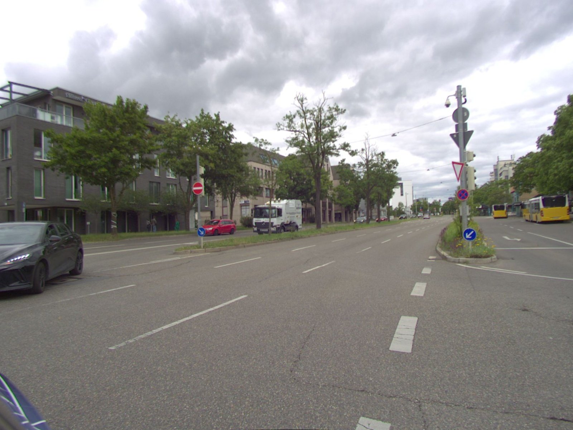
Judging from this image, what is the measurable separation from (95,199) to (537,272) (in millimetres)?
35316

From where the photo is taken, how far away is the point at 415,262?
11832 millimetres

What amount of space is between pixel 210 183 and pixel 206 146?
8.26 m

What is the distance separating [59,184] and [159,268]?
29896mm

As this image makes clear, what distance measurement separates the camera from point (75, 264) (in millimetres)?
10147

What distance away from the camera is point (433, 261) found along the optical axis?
1207cm

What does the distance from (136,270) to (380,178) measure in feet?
142

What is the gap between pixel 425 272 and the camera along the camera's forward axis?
9.68 meters

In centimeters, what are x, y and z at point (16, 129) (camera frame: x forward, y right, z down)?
(3144, -2339, -724)

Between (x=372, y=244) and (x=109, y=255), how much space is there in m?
13.5

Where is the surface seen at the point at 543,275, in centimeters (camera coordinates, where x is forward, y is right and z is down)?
(845, 615, 141)

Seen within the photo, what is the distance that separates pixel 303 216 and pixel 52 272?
2800 centimetres

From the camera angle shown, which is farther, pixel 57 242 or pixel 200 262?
pixel 200 262

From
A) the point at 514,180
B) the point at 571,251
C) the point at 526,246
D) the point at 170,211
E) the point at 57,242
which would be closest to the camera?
the point at 57,242

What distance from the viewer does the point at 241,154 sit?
125ft

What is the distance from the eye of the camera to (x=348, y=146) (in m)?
28.7

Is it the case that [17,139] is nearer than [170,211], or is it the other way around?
[17,139]

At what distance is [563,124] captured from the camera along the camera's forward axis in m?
39.1

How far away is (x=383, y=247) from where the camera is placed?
18.1 meters

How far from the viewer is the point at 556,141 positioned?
39.6 meters

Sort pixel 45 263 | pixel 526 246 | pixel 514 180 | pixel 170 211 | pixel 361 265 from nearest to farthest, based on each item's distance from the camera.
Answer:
pixel 45 263 → pixel 361 265 → pixel 526 246 → pixel 170 211 → pixel 514 180

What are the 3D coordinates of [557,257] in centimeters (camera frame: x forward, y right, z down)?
(1196, 919, 139)

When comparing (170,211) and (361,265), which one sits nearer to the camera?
(361,265)
